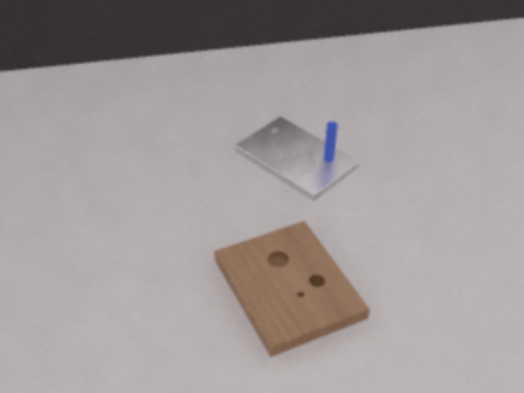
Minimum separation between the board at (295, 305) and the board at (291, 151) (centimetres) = 4
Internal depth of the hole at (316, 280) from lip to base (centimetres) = 1
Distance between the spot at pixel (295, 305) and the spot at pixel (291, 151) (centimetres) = 20
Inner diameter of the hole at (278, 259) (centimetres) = 2
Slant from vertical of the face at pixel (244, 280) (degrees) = 90
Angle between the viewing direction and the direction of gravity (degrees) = 47
